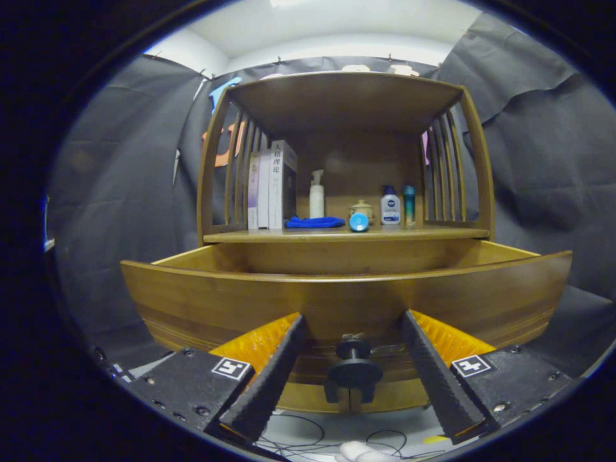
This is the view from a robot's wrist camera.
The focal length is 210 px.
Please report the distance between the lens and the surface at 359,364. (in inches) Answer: approximately 3.8 inches
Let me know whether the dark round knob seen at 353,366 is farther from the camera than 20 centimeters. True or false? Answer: false
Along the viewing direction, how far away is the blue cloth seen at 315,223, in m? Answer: approximately 0.524 meters
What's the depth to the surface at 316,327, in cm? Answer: approximately 13.9 centimeters
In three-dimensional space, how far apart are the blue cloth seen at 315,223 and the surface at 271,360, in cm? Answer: approximately 45.4 centimeters
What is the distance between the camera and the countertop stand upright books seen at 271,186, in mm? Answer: approximately 524 millimeters
